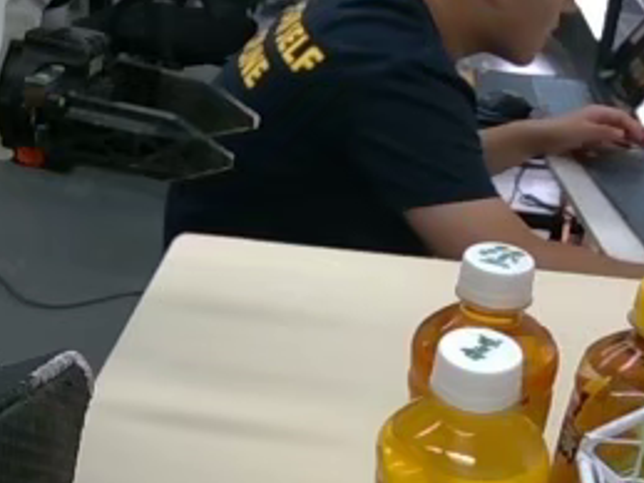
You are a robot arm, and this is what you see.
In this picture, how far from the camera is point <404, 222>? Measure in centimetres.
95.5
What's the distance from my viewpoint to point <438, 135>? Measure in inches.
36.3
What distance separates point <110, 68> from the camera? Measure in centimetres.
43.9
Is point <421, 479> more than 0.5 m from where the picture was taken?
No
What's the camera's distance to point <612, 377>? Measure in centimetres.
38.1
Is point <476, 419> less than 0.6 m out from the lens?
Yes
